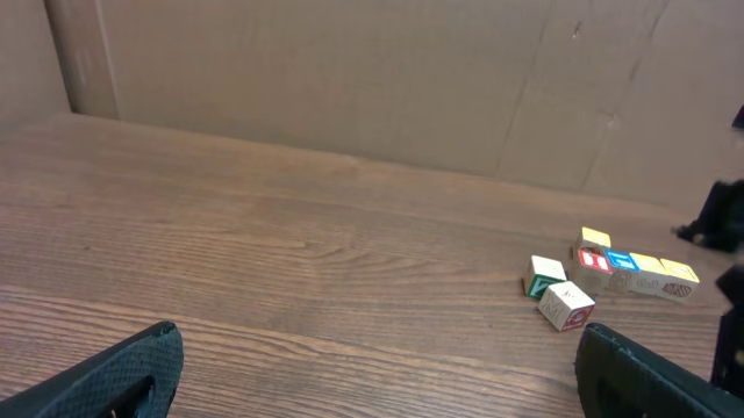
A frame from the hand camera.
The pale block at (x=589, y=267) lies roughly thirty-six centimetres from the fingertips.
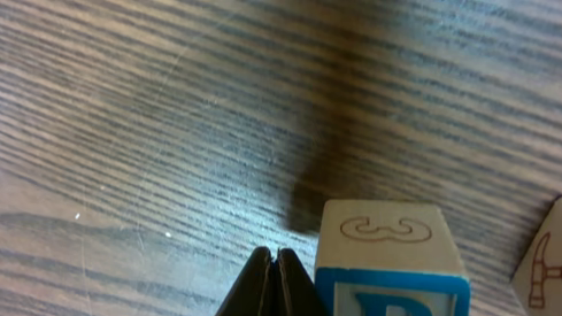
The block at (x=392, y=282) lies roughly three centimetres from the fingertips.
